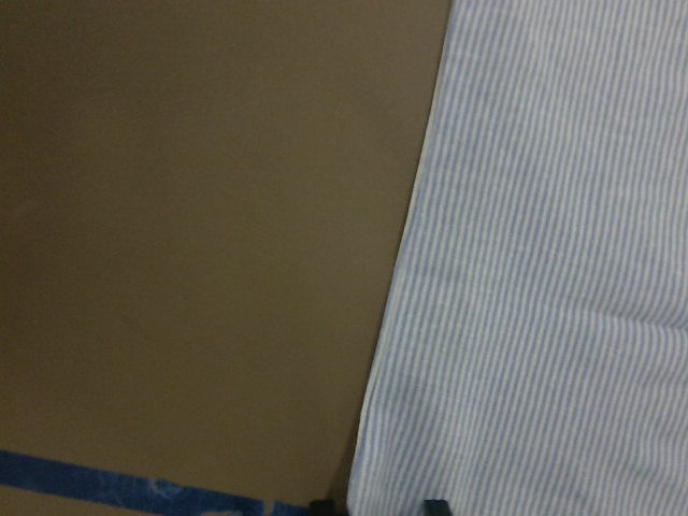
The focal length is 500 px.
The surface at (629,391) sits 17.0cm from the camera.
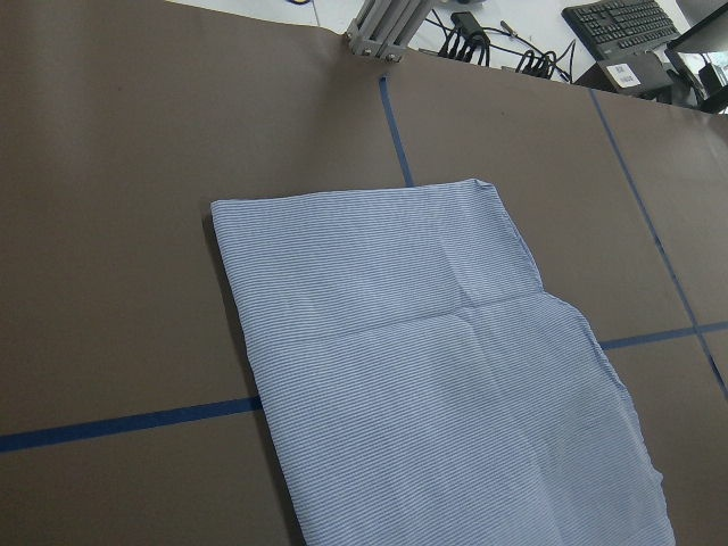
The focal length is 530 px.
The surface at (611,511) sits 49.6cm from the camera.
